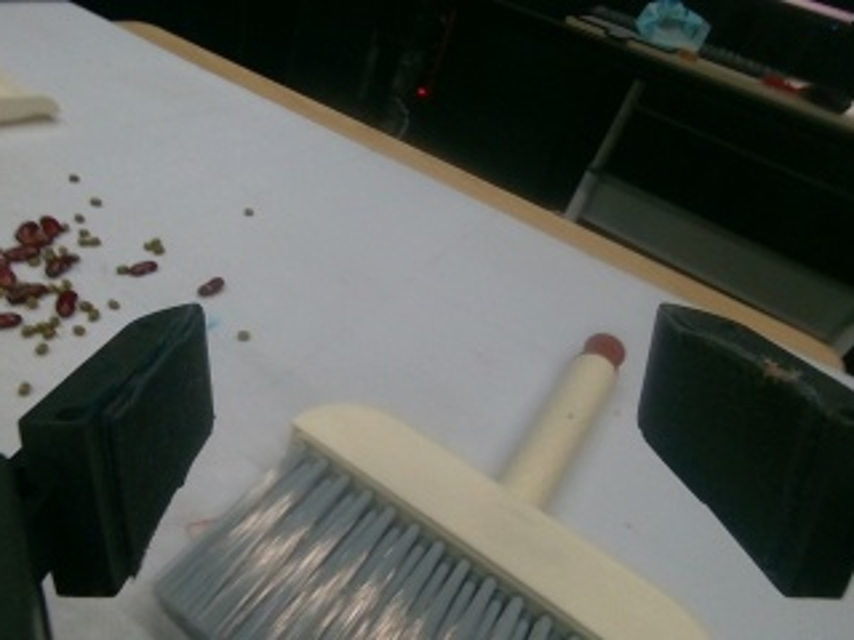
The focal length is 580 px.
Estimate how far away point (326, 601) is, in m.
0.18
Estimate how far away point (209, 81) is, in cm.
52.9
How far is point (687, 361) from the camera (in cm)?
8.5
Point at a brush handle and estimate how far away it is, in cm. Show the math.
Pixel: (532, 473)
Edge pixels: (544, 406), (586, 429)
Size in pixels = √((586 − 544)² + (429 − 406)²) = 48 px
True size ≈ 2.2 cm
Distance = focal length × true size / size in pixels = 580 × 2.2 / 48 = 26.6 cm
